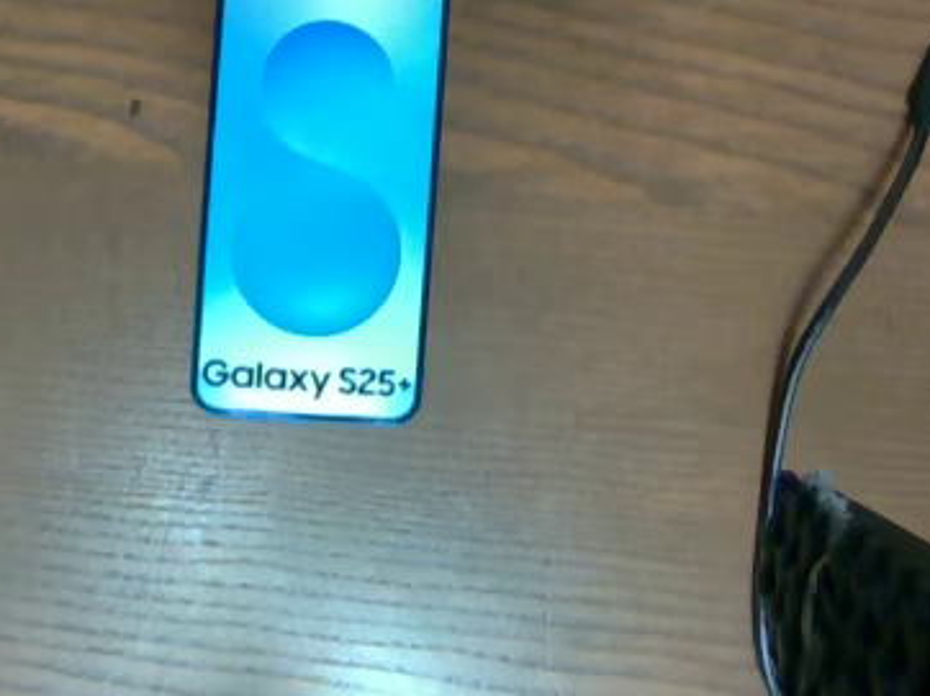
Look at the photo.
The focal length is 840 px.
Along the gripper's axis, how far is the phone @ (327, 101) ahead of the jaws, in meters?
~0.193m
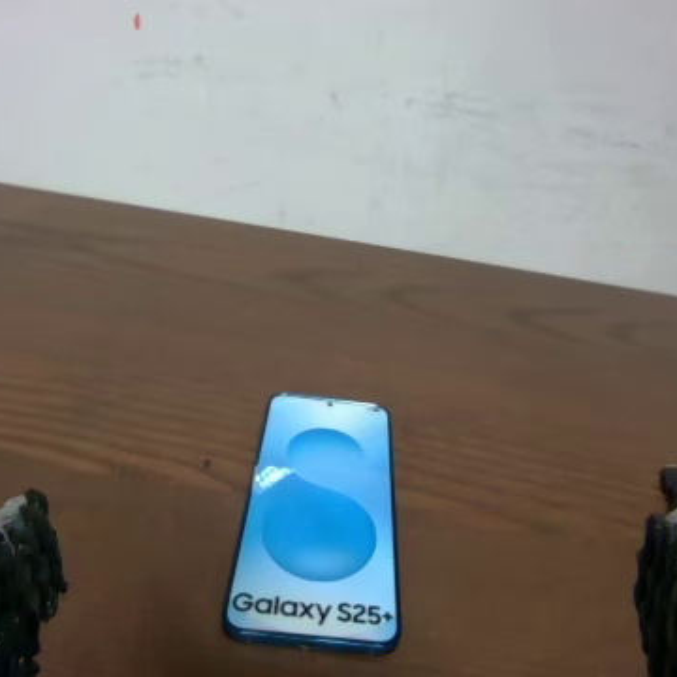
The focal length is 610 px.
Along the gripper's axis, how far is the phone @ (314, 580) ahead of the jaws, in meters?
~0.124m
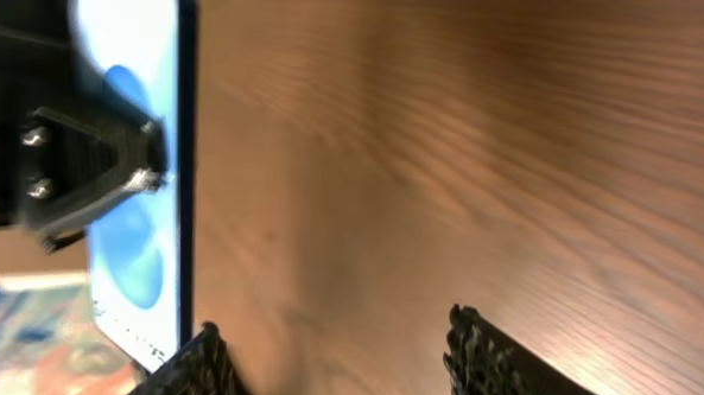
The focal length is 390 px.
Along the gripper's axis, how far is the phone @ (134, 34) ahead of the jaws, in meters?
~0.071m
